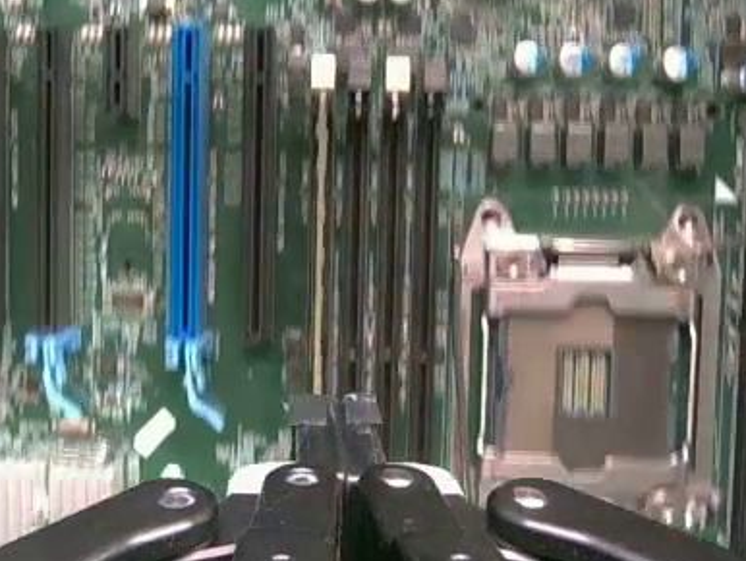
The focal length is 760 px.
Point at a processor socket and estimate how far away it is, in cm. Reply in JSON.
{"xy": [590, 335], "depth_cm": 21.9}
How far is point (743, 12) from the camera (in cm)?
21.6
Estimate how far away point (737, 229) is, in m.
0.218
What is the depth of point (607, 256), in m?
0.217
